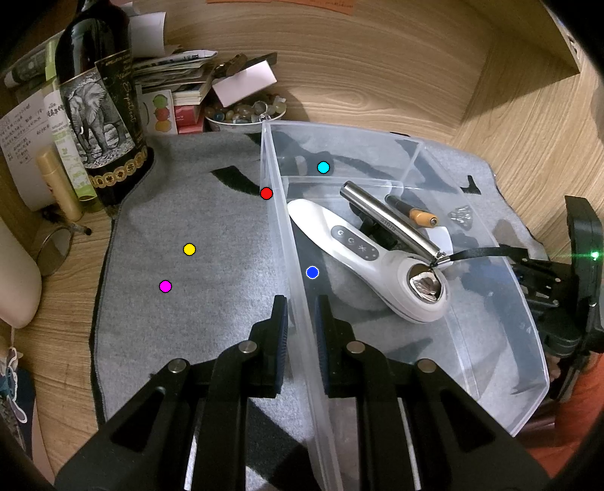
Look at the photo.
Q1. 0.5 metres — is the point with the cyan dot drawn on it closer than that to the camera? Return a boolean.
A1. True

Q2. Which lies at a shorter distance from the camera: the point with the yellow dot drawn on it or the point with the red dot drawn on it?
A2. The point with the yellow dot drawn on it

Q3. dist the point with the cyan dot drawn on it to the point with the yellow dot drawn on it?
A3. 0.139 metres

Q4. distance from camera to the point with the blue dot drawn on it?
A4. 0.178 metres

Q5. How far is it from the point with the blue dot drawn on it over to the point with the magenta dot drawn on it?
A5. 0.114 metres

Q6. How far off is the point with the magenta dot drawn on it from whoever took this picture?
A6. 0.151 metres

